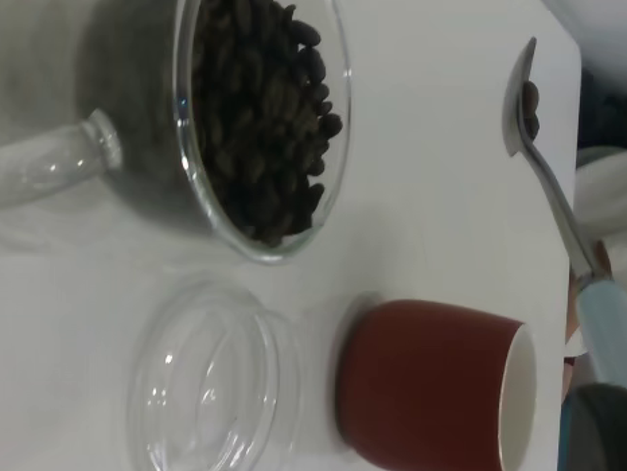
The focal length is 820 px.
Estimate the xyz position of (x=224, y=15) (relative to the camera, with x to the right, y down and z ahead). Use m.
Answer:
(-0.021, -0.053, 0.200)

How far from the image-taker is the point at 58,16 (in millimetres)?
252

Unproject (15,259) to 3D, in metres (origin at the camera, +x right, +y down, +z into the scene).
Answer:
(-0.086, 0.007, 0.243)

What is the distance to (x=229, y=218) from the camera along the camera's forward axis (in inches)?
7.89

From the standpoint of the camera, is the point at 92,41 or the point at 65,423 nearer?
the point at 92,41

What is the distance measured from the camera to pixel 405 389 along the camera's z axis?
15.71 inches

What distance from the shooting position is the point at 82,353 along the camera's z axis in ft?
0.880

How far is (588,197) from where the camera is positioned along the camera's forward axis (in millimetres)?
1074

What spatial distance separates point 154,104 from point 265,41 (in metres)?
0.046

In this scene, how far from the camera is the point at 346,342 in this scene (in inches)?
17.03

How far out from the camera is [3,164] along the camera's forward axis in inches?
6.71

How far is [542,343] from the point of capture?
2.763ft

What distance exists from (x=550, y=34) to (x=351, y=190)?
447 mm

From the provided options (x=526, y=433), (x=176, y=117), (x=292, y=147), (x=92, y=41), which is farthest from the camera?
(x=526, y=433)

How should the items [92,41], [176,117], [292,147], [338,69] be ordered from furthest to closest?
[338,69]
[292,147]
[92,41]
[176,117]

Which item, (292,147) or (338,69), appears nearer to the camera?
(292,147)

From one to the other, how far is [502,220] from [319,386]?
32.8 centimetres

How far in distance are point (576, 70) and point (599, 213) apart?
0.815ft

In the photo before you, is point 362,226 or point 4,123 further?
point 362,226

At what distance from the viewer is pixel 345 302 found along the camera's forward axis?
0.430 meters

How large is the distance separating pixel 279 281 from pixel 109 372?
10.8 centimetres

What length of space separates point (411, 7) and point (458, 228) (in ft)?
0.550

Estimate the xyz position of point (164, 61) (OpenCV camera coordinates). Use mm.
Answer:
(-32, -38, 183)
